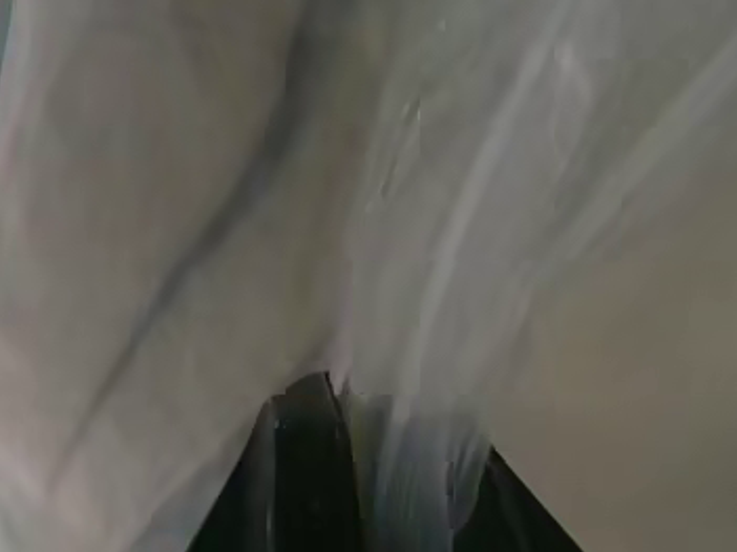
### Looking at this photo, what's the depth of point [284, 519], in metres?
About 0.067 m

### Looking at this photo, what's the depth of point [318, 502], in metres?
About 0.068 m

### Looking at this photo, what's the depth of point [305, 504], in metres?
About 0.068 m

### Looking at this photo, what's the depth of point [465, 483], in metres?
About 0.073 m

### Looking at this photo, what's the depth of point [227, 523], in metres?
About 0.069 m

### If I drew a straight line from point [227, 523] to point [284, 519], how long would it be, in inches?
About 0.2 in

